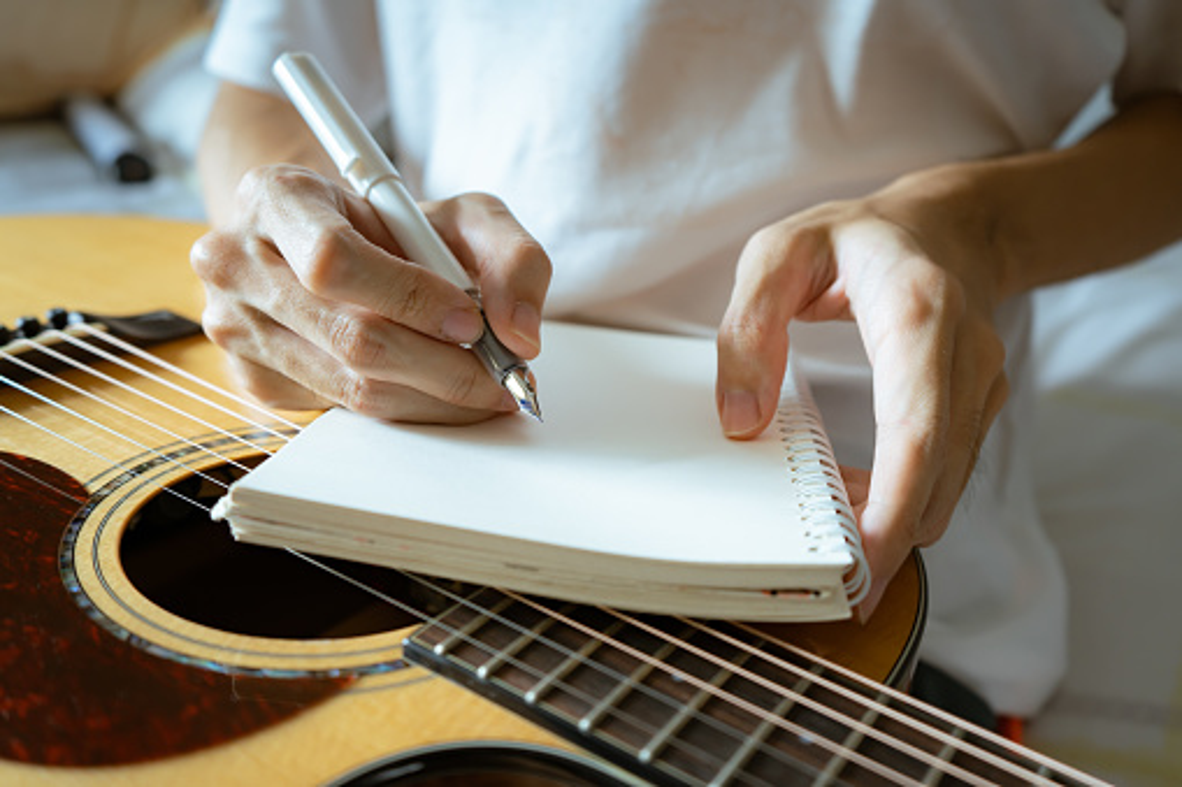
How wide must the gripper open to fit around the silver pen at [393, 205]? Answer: 0.012 meters
The spiral notebook — how long is it? Answer: 0.177 meters
